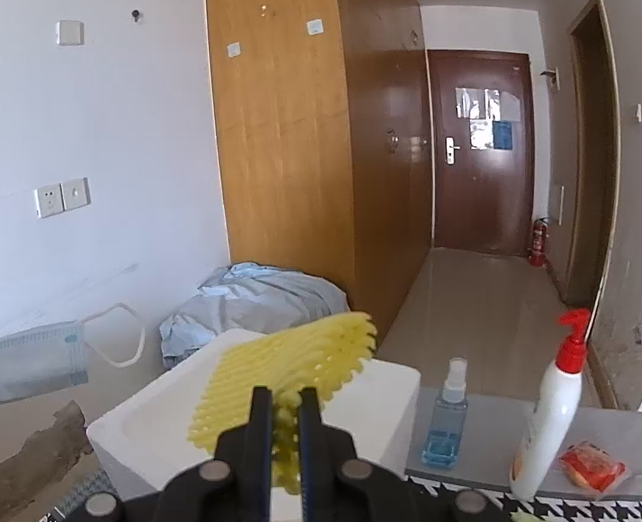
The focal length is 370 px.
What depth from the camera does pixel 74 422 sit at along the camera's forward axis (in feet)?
2.97

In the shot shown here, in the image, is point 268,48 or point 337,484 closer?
point 337,484

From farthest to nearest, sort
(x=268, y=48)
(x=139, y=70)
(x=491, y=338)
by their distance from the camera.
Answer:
(x=491, y=338), (x=268, y=48), (x=139, y=70)

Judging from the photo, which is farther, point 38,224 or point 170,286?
point 170,286

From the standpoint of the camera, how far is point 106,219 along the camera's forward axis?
1.03 m

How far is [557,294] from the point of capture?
2534mm

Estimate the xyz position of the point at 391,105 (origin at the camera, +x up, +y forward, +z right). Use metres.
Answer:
(0.836, 1.849, 0.389)

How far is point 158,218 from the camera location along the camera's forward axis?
123.5 centimetres

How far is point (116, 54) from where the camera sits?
0.96 meters

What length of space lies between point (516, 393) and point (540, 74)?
9.398 feet

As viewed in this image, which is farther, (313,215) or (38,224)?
(313,215)

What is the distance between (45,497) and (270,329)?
969 mm

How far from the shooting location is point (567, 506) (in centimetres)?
25.6

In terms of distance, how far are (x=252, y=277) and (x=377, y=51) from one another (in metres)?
1.23

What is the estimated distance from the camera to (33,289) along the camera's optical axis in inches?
31.40

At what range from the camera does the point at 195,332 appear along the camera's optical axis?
1.18m

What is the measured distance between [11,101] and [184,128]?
0.70 m

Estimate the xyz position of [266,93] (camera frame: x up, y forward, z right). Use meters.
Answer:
(0.661, 1.341, -0.199)

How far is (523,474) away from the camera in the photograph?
278mm

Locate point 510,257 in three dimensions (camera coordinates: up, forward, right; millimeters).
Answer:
(75, 3374, 1896)

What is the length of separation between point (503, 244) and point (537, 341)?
173.0cm

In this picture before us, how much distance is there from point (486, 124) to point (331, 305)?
2827 mm

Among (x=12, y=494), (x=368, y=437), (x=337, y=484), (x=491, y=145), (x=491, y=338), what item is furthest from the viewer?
(x=491, y=145)
